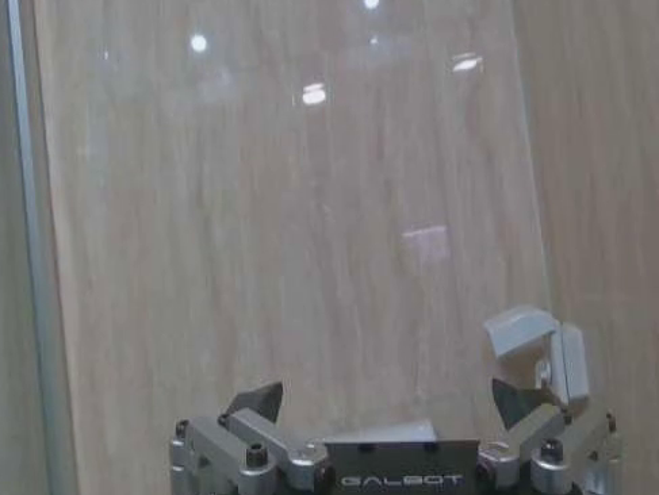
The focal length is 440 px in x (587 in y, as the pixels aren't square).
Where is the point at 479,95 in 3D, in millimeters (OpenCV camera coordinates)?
(300, -227, 854)

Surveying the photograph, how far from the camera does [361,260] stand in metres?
0.88

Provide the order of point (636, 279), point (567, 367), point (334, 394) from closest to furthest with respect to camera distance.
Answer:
point (636, 279) → point (567, 367) → point (334, 394)

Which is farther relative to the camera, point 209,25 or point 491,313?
point 209,25

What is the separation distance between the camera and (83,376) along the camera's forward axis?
3.155 ft

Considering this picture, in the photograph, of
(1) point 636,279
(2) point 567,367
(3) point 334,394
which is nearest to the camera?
(1) point 636,279

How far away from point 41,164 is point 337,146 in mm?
675

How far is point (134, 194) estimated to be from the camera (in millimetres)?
998

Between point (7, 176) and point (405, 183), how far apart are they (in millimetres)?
837

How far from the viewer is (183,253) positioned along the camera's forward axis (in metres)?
0.96

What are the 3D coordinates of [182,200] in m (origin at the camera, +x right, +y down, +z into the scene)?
(-0.311, -0.074, 0.974)

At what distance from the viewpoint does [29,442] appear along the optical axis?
93.7 cm

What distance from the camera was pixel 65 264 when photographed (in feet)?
3.31

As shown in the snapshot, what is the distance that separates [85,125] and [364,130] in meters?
0.63

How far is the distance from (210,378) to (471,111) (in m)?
0.66

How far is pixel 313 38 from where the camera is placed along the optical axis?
3.133 ft

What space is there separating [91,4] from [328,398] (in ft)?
2.85

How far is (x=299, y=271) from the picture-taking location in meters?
0.90

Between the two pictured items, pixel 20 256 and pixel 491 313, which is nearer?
pixel 491 313

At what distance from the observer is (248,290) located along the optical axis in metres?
0.92

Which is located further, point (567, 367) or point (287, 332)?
point (287, 332)

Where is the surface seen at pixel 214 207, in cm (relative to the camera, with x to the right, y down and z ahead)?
(-24.0, -6.3, 95.8)

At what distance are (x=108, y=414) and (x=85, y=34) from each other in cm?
64.8
